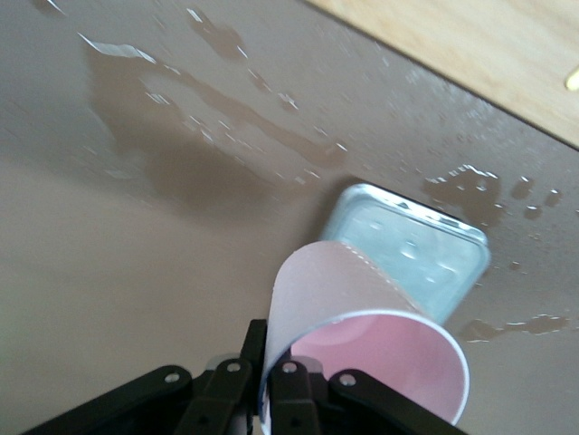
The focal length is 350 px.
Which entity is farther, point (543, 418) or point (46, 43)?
point (543, 418)

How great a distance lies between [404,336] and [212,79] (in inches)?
9.27

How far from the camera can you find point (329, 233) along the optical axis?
0.312 meters

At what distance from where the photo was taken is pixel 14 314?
0.381 meters

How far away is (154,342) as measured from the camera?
0.402 meters

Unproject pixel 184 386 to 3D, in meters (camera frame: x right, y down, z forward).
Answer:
(-0.034, 0.052, 0.109)

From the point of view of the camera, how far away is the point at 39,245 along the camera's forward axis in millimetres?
344

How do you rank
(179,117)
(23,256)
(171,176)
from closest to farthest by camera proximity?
(179,117) → (171,176) → (23,256)

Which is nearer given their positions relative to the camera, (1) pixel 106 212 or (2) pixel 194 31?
(2) pixel 194 31

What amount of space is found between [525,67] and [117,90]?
1.055 ft

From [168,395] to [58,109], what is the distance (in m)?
0.281

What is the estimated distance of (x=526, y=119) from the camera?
0.940ft

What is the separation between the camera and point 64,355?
1.340 ft

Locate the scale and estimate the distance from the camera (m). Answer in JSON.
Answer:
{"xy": [412, 249], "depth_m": 0.307}

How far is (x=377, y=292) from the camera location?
127 millimetres

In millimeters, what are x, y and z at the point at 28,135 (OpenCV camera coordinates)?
(-225, -73, 297)

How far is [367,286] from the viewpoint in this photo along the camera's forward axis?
0.429ft
